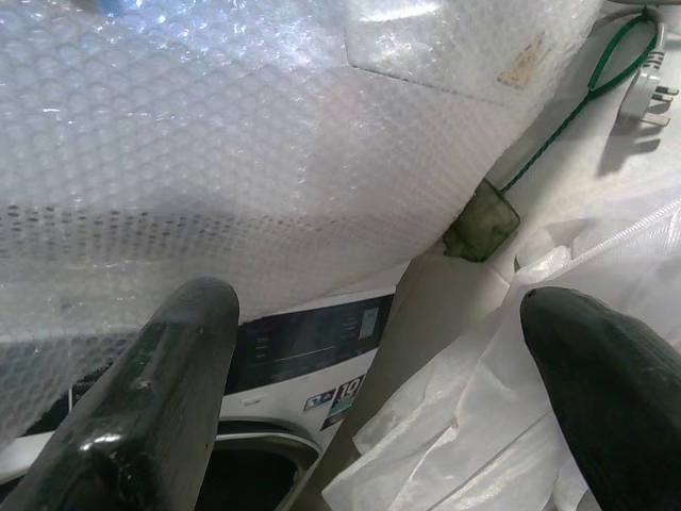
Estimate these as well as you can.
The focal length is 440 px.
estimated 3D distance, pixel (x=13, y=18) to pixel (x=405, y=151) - 214 mm.
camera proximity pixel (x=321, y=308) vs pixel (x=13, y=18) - Pixel (x=13, y=18).
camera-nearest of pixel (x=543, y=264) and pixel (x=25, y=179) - Pixel (x=25, y=179).
